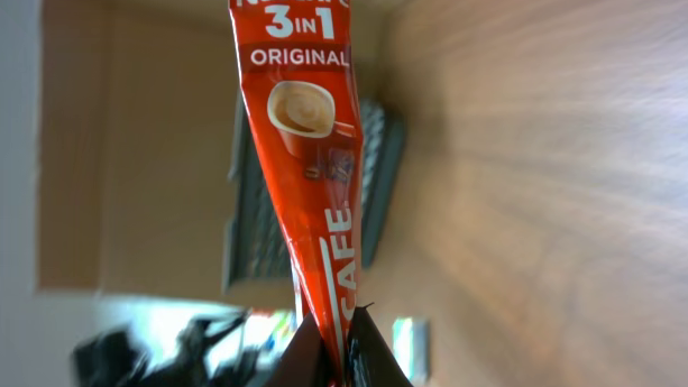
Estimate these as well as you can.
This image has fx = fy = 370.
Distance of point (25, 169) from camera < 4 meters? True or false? True.
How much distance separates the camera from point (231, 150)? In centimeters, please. 89.2
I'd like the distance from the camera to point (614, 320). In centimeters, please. 24.2
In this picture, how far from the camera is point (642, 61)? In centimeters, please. 24.1
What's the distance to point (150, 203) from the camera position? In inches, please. 34.9
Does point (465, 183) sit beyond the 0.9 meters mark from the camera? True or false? False.
